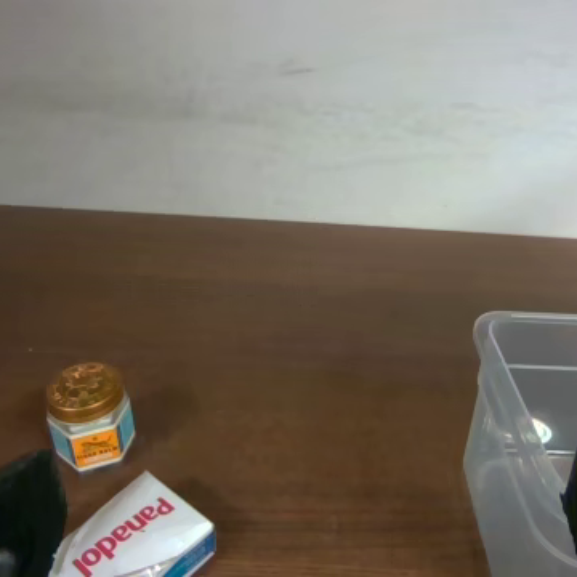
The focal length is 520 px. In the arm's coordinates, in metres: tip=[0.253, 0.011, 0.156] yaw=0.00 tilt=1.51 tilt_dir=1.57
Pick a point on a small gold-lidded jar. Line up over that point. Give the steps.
Small gold-lidded jar: pixel (88, 401)
Where the gripper would land: below the picture
Error right in the picture ≈ -0.114 m
Error up in the picture ≈ 0.141 m
Picture right, in the arm's axes = (cos(yaw), sin(yaw)) = (cos(0.00), sin(0.00)) = (1.000, 0.000)
Picture up, in the arm's axes = (-sin(yaw), cos(yaw)) = (0.000, 1.000)
Move = error right × picture right + error up × picture up = -0.114 × (1.000, 0.000) + 0.141 × (0.000, 1.000) = (-0.114, 0.141) m
Goal = tip + move = (0.253, 0.011) + (-0.114, 0.141) = (0.139, 0.152) m
Distance to move = √((-0.114)² + 0.141²) = 0.181 m
Lined up to begin with (within 0.02 m)? 0.181 ≥ 0.02, so no
